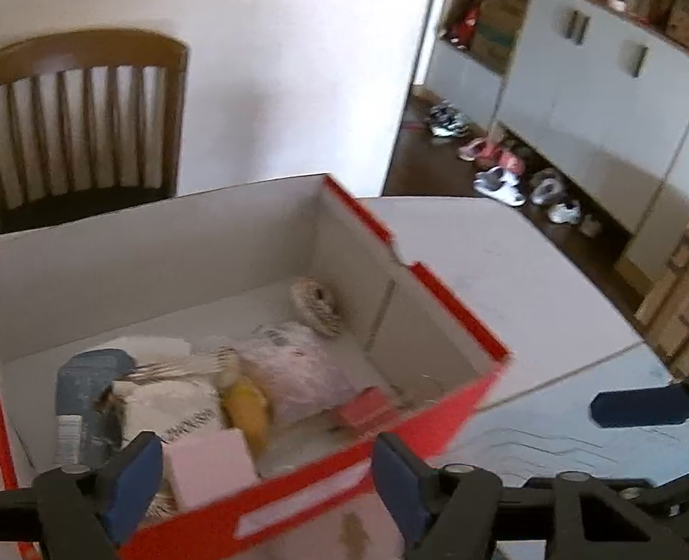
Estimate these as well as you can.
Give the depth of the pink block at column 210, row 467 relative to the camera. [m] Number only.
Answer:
0.241
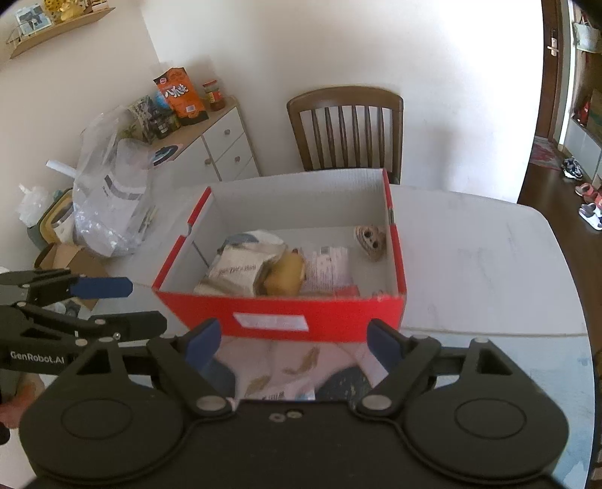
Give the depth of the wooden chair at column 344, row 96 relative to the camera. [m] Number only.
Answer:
0.935
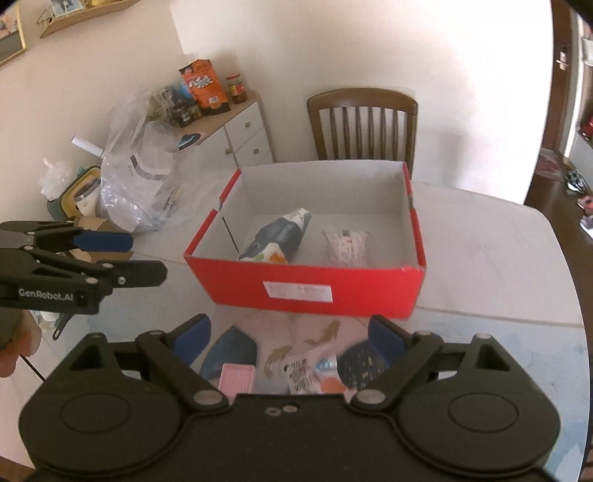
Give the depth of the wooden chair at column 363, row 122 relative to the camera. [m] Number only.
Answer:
1.051
